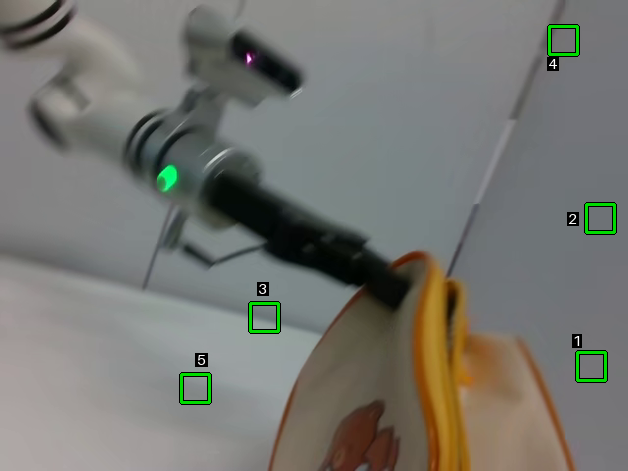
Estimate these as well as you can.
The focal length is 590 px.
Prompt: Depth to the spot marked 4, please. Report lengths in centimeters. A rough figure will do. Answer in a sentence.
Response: The photo places the spot marked 4 at a depth of 84 centimetres.

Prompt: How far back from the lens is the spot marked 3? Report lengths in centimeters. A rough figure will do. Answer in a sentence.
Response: Along the camera's viewing axis, the spot marked 3 is 87 centimetres out.

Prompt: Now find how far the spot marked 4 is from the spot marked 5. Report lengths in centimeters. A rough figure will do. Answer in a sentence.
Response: The actual distance between the spot marked 5 and the spot marked 4 is close to 68 centimetres.

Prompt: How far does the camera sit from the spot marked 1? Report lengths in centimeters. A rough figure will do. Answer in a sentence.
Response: Seen from the camera, the spot marked 1 lies at a depth of 68 centimetres.

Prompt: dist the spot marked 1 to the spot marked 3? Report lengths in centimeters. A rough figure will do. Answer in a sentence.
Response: The distance from the spot marked 1 to the spot marked 3 is 44 centimetres.

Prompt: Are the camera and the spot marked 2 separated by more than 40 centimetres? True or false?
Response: true

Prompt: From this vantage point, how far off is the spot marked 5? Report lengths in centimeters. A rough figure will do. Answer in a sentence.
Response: The estimated depth of the spot marked 5 from the camera is 64 centimetres.

